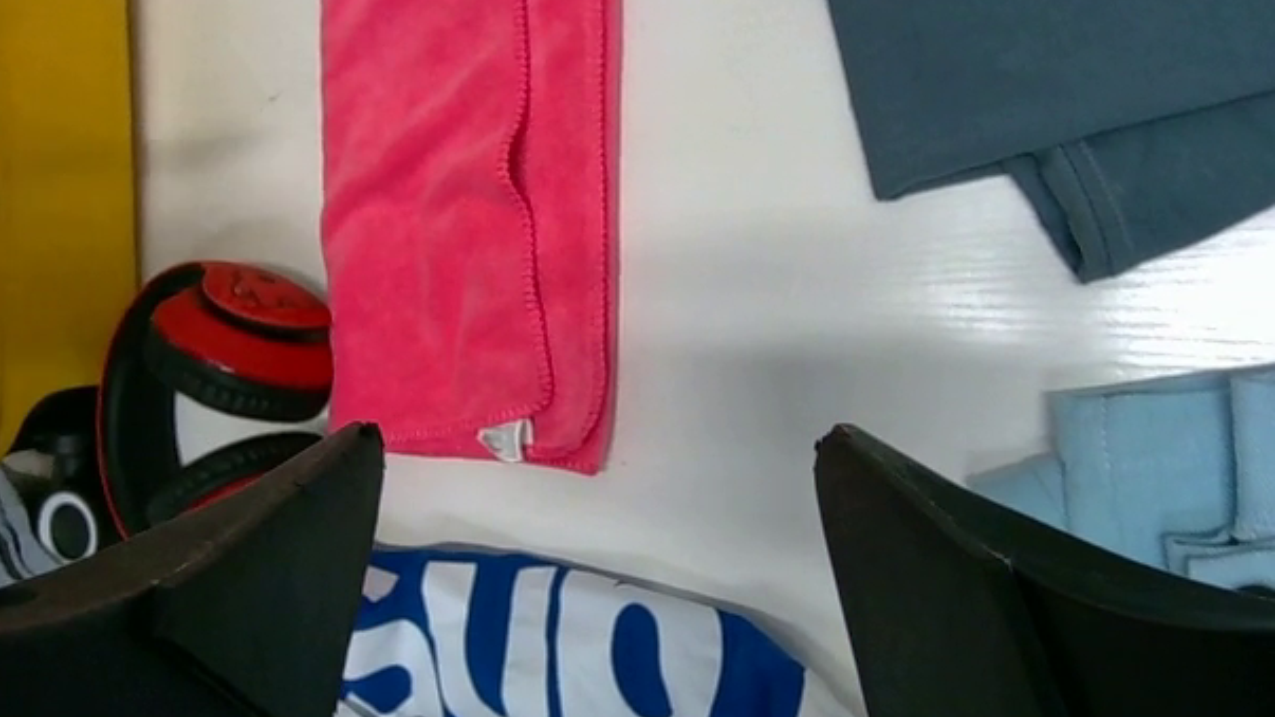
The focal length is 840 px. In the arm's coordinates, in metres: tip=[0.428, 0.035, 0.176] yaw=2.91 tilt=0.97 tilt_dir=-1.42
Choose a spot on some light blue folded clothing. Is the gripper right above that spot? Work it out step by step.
Light blue folded clothing: at (1170, 457)
Spot straight below the gripper: (841, 383)
Gap right in the picture ~ 0.104 m
Gap up in the picture ~ -0.020 m
Picture right, in the arm's axes = (cos(yaw), sin(yaw)) = (cos(2.91), sin(2.91)) = (-0.973, 0.230)
Picture up, in the arm's axes = (-sin(yaw), cos(yaw)) = (-0.230, -0.973)
Move = gap right * picture right + gap up * picture up = 0.104 * (-0.973, 0.230) + (-0.020) * (-0.230, -0.973) = (-0.097, 0.043) m
New position = tip + move = (0.428, 0.035) + (-0.097, 0.043) = (0.331, 0.078) m
Distance to move = sqrt((-0.097)**2 + 0.043**2) = 0.106 m
Lined up (within 0.02 m)? 0.106 >= 0.02, so no
